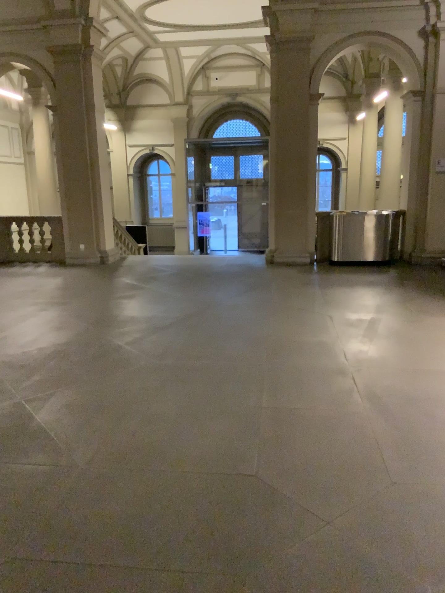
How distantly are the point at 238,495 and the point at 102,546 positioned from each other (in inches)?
28.0

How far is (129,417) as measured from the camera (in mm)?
3426

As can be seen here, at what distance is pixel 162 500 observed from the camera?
251 cm

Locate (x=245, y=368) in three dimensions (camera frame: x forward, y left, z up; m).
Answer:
(4.31, -0.21, -0.68)

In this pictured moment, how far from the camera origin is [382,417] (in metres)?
3.35

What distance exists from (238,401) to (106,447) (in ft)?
3.47

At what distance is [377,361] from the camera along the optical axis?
173 inches

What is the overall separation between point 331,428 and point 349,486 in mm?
636

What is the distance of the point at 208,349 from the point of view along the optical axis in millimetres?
4801

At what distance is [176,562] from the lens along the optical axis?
2.11 m

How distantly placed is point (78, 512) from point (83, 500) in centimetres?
9

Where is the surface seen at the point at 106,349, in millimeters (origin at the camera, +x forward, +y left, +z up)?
(4816, 1118, -582)

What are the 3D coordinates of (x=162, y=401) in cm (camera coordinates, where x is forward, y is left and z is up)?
(369, 44, -83)

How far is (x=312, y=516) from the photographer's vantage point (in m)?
2.37

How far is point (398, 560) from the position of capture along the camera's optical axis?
6.84 ft

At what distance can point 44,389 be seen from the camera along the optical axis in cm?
391

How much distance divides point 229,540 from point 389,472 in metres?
1.01
